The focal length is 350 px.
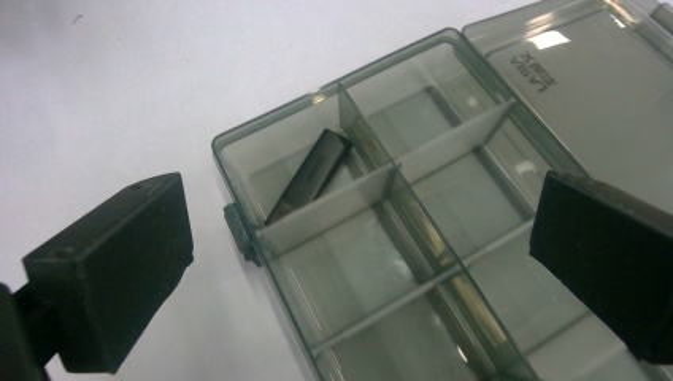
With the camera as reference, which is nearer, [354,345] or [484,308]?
[484,308]

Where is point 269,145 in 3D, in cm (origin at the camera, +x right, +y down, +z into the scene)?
(-3.3, -2.2, 17.2)

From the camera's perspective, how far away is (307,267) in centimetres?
16.9

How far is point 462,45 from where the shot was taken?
166mm

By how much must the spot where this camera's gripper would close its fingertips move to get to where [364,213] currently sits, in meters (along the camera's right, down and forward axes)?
(0.006, 0.005, 0.065)

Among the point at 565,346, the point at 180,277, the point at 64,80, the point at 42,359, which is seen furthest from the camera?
the point at 64,80

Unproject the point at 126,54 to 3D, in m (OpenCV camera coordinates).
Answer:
(-0.137, -0.088, 0.223)

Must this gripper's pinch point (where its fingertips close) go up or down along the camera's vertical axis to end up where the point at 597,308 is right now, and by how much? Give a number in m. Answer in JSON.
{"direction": "down", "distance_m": 0.019}

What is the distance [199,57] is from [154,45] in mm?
34

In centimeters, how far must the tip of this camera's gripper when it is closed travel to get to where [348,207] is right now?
4.9

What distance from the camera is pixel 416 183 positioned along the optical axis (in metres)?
0.182

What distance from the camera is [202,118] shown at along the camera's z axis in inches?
7.97

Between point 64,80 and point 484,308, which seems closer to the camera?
point 484,308

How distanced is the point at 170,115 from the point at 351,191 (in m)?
0.129

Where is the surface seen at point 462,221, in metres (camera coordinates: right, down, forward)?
(0.064, 0.016, 0.174)

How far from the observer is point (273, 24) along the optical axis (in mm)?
227

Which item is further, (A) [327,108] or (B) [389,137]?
(B) [389,137]

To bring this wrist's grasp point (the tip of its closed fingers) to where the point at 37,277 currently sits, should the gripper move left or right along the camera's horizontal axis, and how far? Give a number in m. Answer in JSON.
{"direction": "left", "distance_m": 0.056}

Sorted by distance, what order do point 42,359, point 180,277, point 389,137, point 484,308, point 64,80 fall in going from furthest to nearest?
point 64,80, point 389,137, point 484,308, point 180,277, point 42,359

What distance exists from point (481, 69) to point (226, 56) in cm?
15.2

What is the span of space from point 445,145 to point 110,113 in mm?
194

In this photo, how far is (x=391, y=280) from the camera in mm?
165

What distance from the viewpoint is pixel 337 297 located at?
0.163m

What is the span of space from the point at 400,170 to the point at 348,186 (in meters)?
0.023

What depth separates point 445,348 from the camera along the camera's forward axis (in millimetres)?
154

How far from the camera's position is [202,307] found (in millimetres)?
165

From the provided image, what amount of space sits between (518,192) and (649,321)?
12.2 cm
